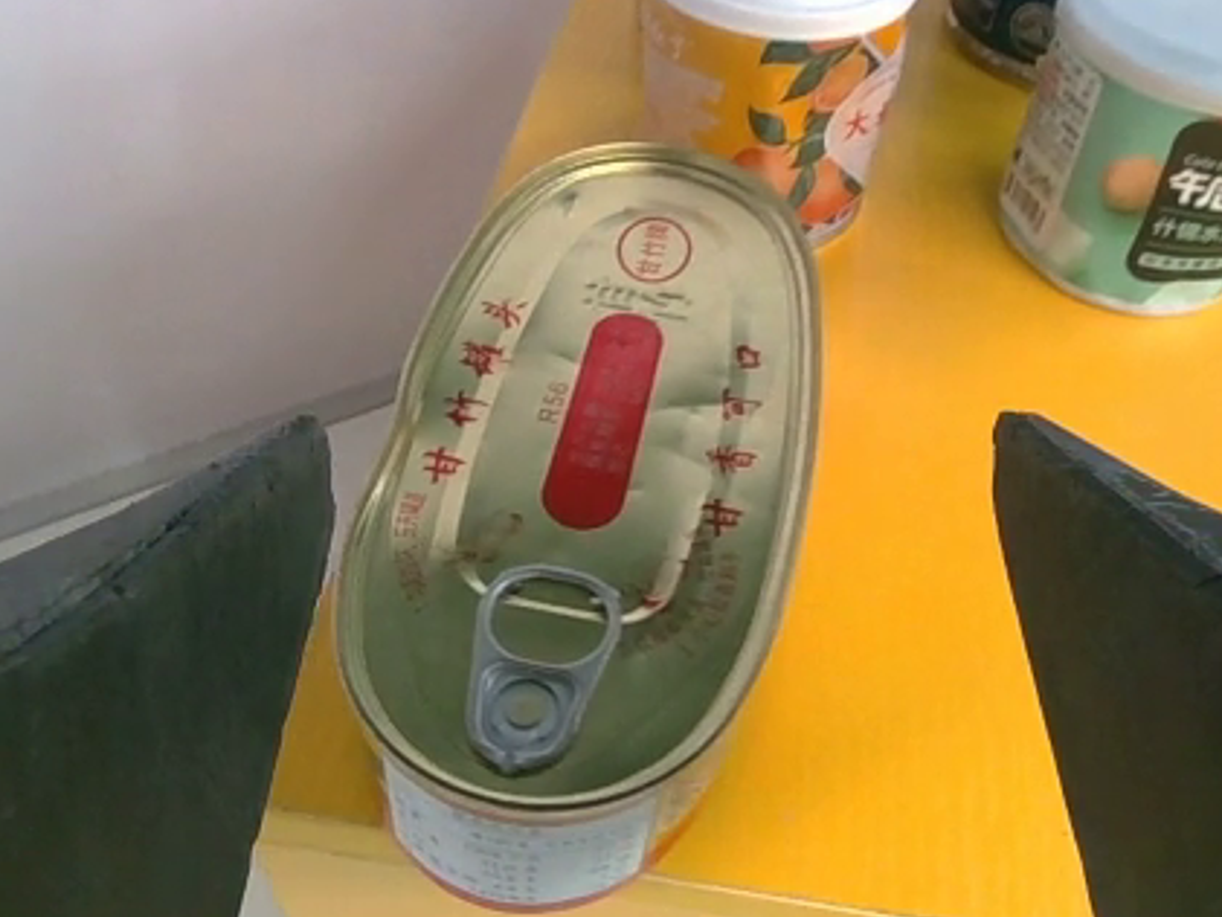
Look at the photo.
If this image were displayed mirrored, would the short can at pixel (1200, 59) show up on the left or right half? left
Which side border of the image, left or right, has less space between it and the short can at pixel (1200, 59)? right
